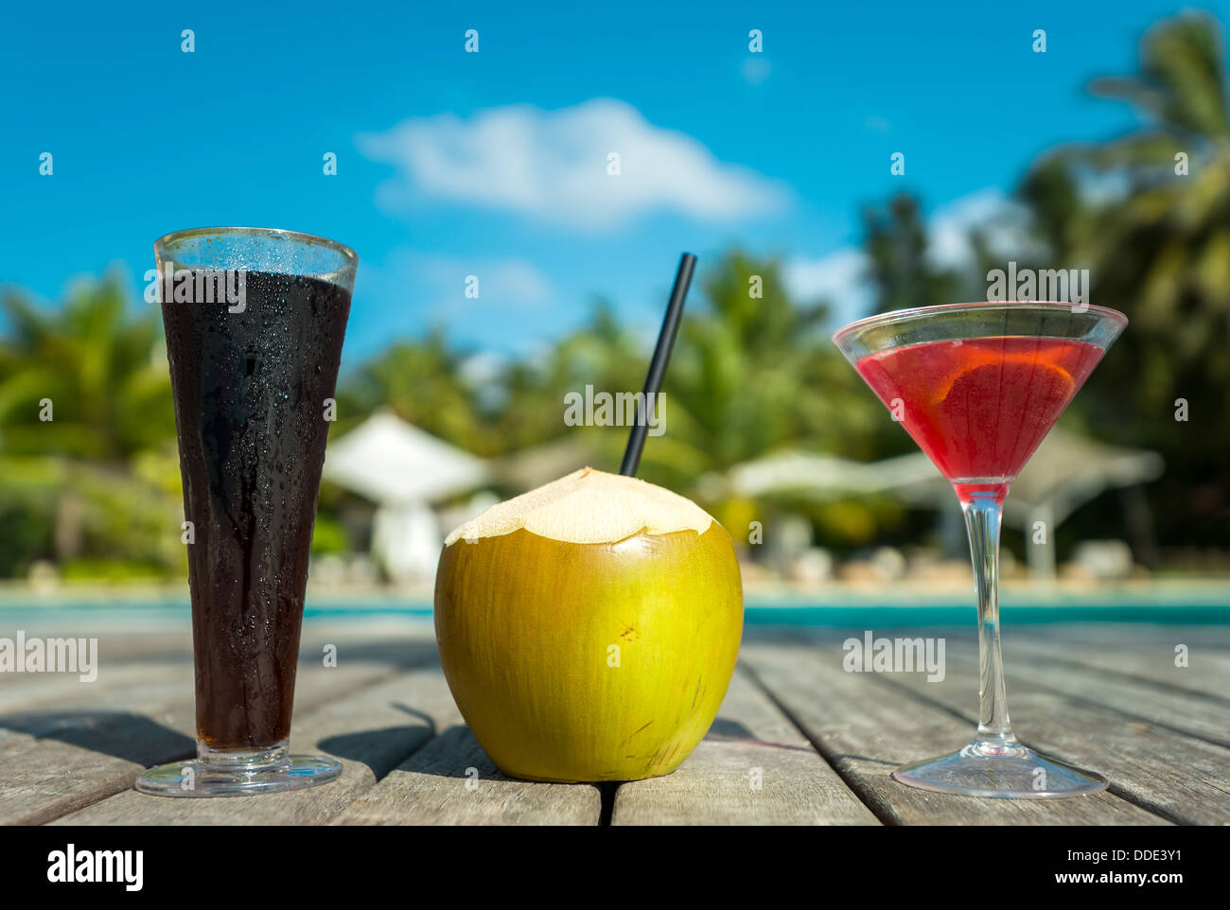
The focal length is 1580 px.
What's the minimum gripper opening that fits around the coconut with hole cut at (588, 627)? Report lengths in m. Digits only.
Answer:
0.114
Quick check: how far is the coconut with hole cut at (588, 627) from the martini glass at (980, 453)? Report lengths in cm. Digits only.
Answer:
16.8
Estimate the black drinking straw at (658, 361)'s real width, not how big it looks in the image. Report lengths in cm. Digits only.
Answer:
0.6
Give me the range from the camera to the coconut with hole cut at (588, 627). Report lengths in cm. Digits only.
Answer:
54.7
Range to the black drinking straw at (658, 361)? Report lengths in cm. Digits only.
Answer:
62.2
